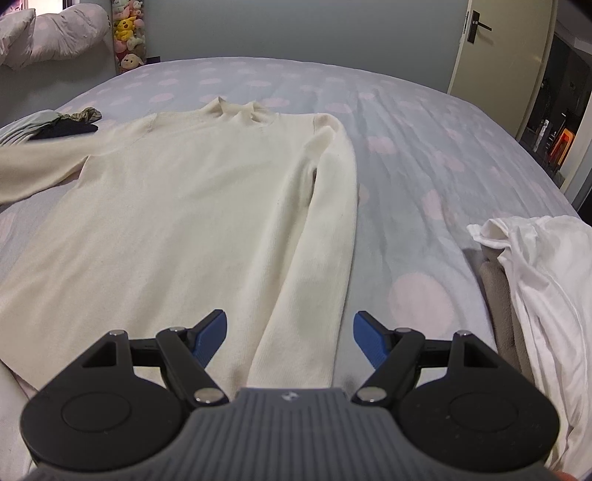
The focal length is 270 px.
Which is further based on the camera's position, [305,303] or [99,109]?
[99,109]

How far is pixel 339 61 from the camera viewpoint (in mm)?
1600

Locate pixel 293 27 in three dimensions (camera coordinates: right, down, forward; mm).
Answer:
(22, -1509, 1470)

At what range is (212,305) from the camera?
21.8 cm

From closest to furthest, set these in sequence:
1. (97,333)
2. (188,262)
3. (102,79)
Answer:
(97,333) < (188,262) < (102,79)

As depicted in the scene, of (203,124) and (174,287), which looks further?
(203,124)

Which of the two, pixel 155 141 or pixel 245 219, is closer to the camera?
pixel 245 219

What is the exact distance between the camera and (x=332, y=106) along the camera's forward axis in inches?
22.78

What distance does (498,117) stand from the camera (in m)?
1.510

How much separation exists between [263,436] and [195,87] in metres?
0.807

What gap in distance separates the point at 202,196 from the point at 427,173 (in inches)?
13.85

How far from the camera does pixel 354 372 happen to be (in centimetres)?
19.0

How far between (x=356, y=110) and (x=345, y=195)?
0.395m

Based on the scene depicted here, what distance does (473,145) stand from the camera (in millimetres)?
549

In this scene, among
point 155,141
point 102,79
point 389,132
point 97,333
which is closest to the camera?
point 97,333

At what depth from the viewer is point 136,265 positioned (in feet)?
0.767

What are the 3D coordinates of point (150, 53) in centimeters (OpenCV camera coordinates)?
(-119.2, -162.9, 169.3)

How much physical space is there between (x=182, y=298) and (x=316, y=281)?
11.5cm

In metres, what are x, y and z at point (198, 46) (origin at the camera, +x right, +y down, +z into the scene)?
(-0.717, -1.541, 1.640)

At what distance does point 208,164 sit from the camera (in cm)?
36.1

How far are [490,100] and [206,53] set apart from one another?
219.9 centimetres

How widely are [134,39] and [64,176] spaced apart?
2.115 metres

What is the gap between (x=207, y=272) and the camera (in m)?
0.240
